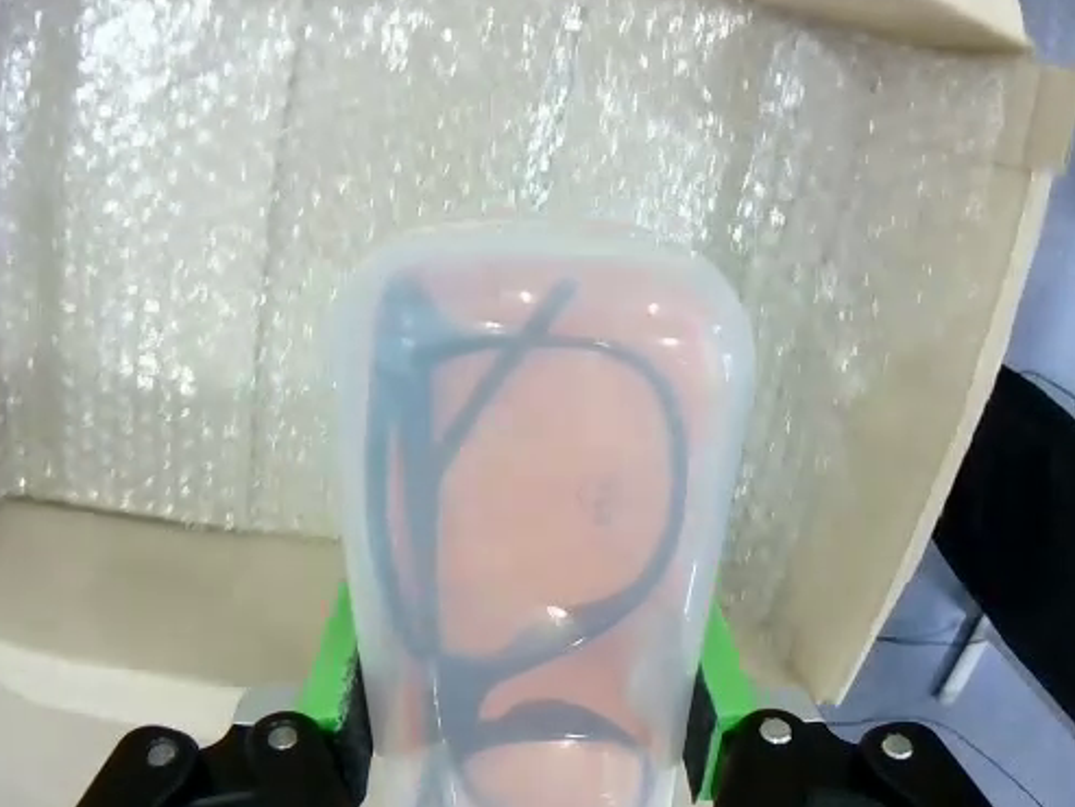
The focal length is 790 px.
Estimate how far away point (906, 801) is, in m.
0.088
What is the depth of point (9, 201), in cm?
23.2
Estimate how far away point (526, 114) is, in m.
0.265
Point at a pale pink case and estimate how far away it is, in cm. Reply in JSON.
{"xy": [533, 541], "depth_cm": 11.4}
